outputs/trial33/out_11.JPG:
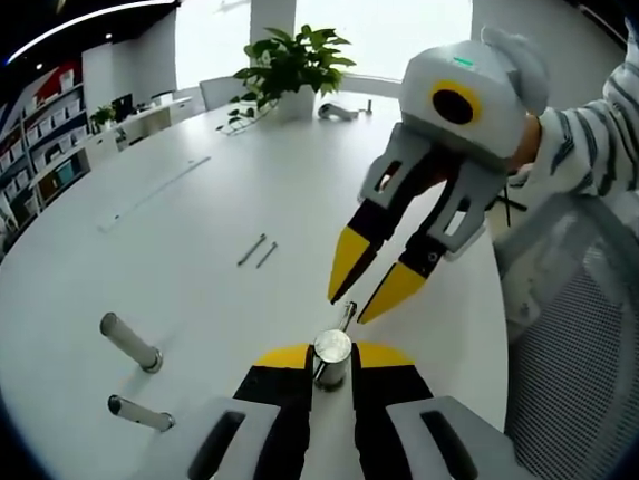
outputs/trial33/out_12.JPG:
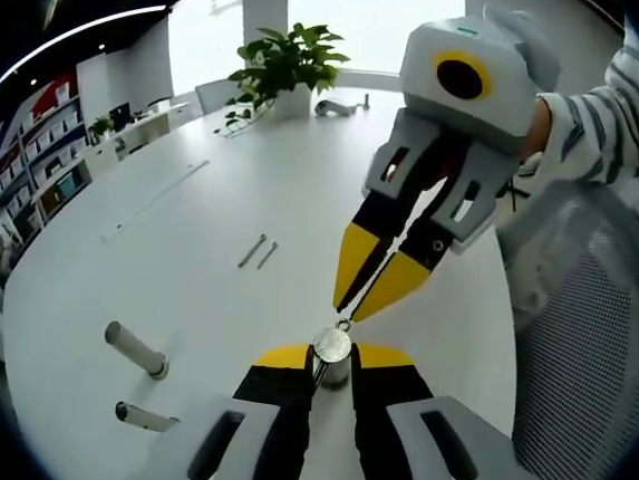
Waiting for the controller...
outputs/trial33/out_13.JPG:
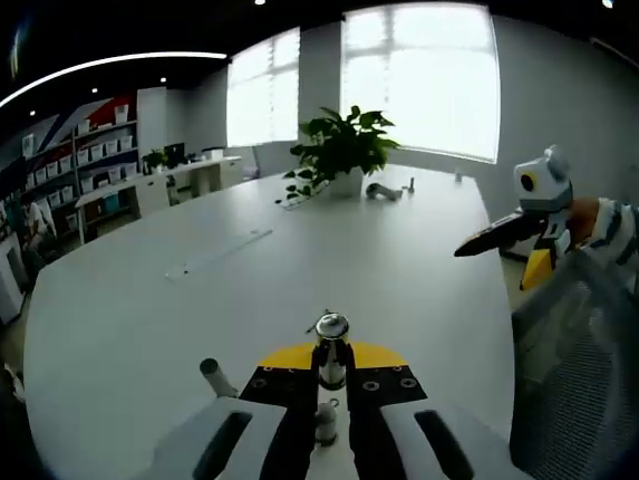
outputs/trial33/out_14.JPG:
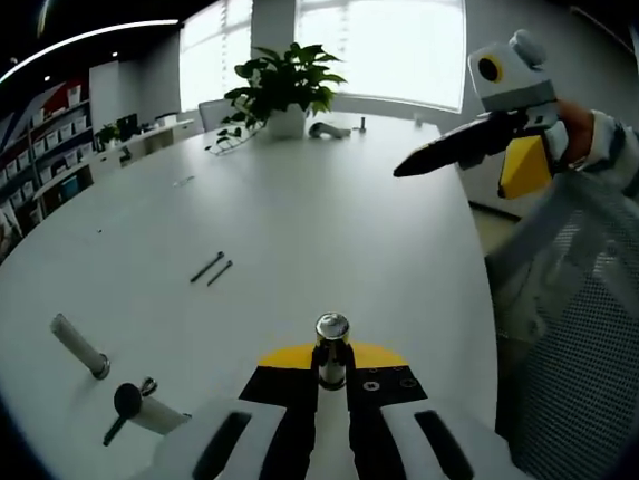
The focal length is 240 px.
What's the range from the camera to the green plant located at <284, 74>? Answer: 64.9 centimeters
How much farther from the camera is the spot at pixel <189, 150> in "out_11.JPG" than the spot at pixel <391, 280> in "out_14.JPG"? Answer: 31.9 centimeters
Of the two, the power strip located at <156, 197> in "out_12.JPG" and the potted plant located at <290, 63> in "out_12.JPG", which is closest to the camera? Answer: the power strip
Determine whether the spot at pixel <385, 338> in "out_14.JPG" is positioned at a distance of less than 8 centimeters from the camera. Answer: no
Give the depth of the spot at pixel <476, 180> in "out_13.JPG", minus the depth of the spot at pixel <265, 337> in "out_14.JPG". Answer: 170.9 centimeters
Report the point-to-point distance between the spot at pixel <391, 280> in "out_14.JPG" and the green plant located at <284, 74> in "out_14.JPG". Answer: 76.3 centimeters
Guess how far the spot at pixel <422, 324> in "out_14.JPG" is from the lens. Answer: 17.2 centimeters
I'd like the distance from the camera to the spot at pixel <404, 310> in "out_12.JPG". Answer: 19.2 centimeters
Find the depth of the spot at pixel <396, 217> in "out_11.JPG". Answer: 15.2 centimeters
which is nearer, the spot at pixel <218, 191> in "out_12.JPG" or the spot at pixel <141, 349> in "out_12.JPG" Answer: the spot at pixel <141, 349> in "out_12.JPG"
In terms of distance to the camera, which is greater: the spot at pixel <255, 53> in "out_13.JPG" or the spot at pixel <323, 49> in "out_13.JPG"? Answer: the spot at pixel <255, 53> in "out_13.JPG"
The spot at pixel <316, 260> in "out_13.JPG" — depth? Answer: 47.2 centimeters
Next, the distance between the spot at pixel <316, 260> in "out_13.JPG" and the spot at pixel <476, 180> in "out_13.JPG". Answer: 217.1 centimeters
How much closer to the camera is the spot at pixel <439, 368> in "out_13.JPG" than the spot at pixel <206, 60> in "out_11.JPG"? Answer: 223.4 centimeters
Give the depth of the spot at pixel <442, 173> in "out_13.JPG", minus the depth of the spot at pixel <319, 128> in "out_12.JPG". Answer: 102.4 centimeters
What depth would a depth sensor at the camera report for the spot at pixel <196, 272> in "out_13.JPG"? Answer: 42.6 centimeters
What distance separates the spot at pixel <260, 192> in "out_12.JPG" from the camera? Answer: 35.3 centimeters
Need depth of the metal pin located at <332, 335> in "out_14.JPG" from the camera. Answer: 9.1 centimeters
